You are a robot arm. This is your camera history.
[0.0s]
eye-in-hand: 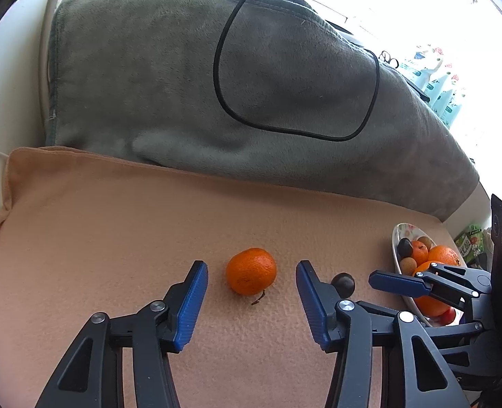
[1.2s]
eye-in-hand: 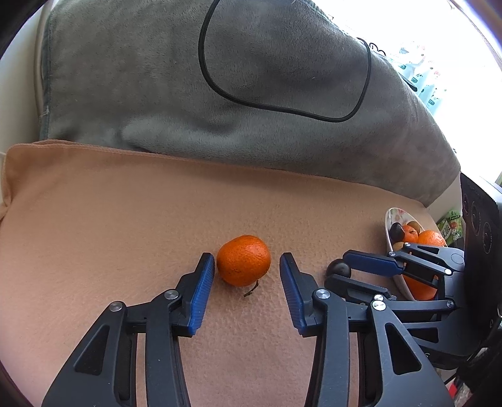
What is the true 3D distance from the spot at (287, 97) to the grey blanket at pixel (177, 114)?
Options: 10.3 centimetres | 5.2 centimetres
10.3 centimetres
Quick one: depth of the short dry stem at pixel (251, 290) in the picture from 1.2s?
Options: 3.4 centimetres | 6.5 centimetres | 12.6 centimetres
12.6 centimetres
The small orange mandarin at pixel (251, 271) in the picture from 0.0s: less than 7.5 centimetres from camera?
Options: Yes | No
No
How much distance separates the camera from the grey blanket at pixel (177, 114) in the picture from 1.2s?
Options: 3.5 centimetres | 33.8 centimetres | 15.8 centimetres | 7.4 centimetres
15.8 centimetres
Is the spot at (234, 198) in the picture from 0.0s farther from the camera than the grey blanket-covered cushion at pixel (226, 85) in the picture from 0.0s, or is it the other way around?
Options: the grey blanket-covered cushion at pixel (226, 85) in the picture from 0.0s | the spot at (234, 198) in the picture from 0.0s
the spot at (234, 198) in the picture from 0.0s
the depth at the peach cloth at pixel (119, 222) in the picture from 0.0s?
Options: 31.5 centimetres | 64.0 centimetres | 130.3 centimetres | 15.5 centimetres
15.5 centimetres
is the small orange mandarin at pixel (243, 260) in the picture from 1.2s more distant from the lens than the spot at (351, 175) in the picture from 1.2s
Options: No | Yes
No
